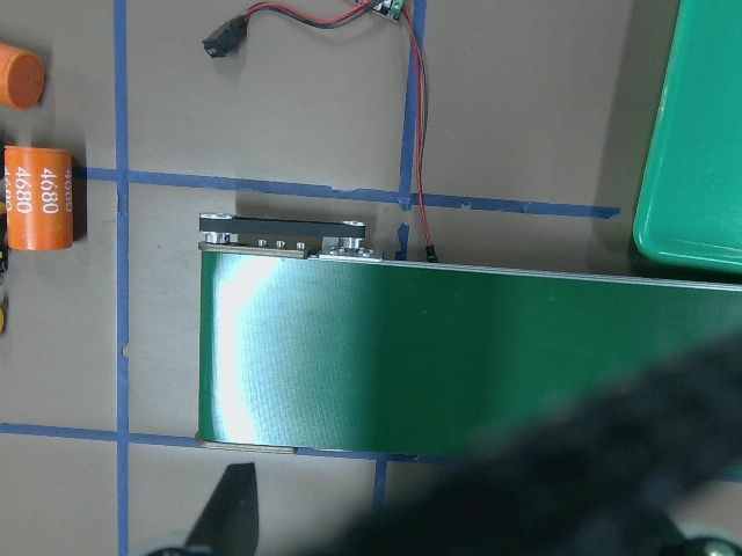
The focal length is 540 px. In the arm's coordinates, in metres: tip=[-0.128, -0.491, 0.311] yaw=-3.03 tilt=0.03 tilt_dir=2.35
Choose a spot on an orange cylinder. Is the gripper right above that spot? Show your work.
Orange cylinder: at (37, 173)
Going straight down, the gripper lands at: (387, 313)
Offset right in the picture ≈ -0.266 m
Offset up in the picture ≈ 0.110 m
Picture right, in the arm's axes = (cos(yaw), sin(yaw)) = (cos(-3.03), sin(-3.03)) = (-0.994, -0.111)
Picture up, in the arm's axes = (-sin(yaw), cos(yaw)) = (0.111, -0.994)
Move = offset right × picture right + offset up × picture up = -0.266 × (-0.994, -0.111) + 0.110 × (0.111, -0.994) = (0.277, -0.080) m
Target = tip + move = (-0.128, -0.491) + (0.277, -0.080) = (0.149, -0.571) m
Distance to move = √(0.277² + (-0.080)²) = 0.288 m
Lined up (within 0.02 m)? 0.288 ≥ 0.02, so no
